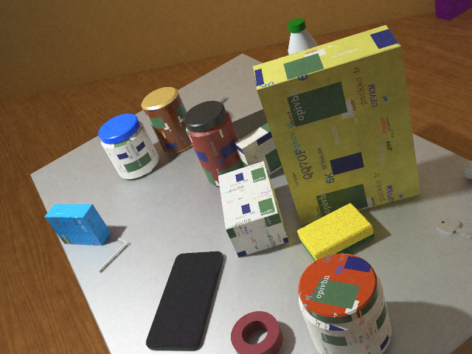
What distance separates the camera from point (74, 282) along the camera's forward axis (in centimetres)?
205.7

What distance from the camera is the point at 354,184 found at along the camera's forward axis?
0.716m

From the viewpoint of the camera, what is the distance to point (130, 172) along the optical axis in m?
0.973

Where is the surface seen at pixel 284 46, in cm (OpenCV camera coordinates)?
(28.5, -77.2, 307.9)

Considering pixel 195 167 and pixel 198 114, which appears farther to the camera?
pixel 195 167

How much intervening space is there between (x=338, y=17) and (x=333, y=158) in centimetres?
247.8

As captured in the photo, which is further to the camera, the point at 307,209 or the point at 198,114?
the point at 198,114

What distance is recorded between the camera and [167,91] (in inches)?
38.51

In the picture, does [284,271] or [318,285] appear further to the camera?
[284,271]

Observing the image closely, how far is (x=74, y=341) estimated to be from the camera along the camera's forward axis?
1825 millimetres

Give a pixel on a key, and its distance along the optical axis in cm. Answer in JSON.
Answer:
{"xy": [451, 227], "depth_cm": 66.9}

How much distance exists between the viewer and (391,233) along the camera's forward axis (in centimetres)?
69.7

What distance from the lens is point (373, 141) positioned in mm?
673

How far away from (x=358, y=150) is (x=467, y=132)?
5.017 ft

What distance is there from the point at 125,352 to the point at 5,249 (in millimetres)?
1923

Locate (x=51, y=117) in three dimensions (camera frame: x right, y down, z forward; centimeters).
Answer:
(-118.0, -37.9, 333.5)

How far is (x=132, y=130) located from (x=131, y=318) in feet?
1.164

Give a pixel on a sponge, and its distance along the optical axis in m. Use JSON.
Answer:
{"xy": [335, 232], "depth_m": 0.695}

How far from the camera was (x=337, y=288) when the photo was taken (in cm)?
54.0
